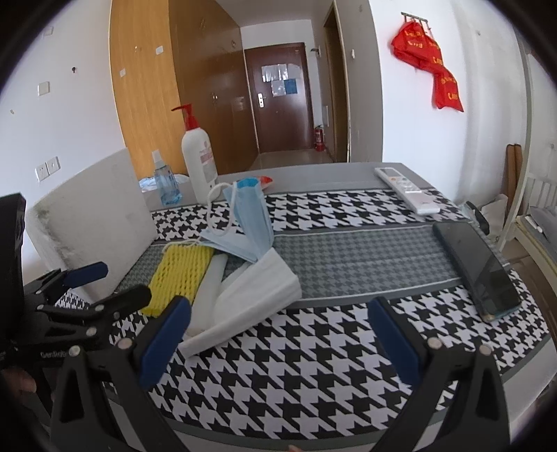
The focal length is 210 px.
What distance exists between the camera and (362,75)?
1.134 meters

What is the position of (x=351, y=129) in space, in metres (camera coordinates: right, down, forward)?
(0.674, -0.999, 1.730)

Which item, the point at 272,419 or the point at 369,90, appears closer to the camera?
the point at 272,419

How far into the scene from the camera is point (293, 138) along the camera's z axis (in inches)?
138.61

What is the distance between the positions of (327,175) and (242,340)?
37.7 centimetres

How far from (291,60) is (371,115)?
2630 millimetres

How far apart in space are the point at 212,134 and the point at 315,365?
1.952 metres

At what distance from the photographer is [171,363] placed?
14.6 cm

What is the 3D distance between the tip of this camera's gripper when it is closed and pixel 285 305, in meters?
0.054

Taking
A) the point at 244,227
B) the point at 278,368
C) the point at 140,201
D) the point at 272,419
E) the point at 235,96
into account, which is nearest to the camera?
the point at 272,419

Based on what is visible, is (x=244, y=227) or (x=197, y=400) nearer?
(x=197, y=400)

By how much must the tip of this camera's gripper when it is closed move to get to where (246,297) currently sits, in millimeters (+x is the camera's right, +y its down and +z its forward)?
(-28, 14, 42)

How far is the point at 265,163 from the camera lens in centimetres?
311.5

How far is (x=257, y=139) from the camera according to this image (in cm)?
355.6

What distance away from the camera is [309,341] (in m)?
0.157

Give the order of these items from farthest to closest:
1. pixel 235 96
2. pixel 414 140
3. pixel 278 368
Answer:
1. pixel 235 96
2. pixel 414 140
3. pixel 278 368

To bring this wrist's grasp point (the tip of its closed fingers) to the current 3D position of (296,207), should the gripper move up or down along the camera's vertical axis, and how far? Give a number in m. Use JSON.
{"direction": "up", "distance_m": 0.082}

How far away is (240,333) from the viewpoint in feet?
0.560

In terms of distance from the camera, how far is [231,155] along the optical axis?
2.196 m

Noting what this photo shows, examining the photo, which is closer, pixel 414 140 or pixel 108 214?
pixel 108 214

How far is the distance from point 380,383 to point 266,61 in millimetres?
4017

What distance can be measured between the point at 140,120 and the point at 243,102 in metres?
1.995

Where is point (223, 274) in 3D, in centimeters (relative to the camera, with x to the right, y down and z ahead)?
(-6.0, 4.1, 22.5)

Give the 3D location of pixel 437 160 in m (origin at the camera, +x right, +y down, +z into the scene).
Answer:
(1.088, -0.528, 1.102)

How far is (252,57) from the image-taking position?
8.679ft

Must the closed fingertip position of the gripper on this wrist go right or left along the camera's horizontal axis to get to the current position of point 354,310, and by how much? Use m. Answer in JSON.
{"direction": "right", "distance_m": 0.067}

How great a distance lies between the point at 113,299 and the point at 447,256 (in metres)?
0.335
